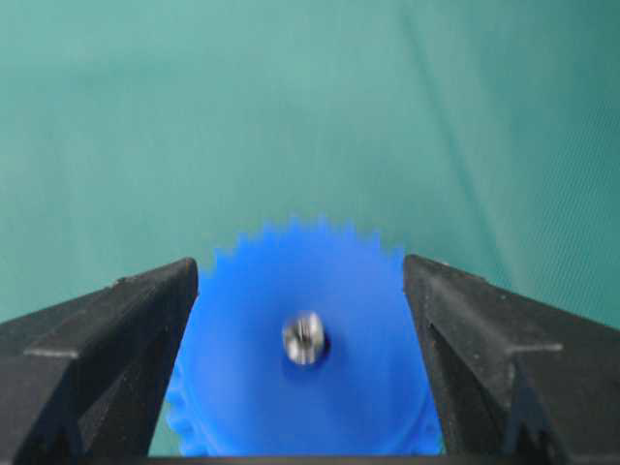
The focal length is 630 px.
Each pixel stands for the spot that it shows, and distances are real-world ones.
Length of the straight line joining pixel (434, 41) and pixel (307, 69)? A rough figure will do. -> 5 centimetres
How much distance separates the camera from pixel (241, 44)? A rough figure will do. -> 26 centimetres
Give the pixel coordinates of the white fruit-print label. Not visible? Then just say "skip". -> skip
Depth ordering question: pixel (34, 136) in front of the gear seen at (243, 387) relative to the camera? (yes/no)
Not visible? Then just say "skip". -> no
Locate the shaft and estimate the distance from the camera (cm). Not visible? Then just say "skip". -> (303, 337), 16 centimetres
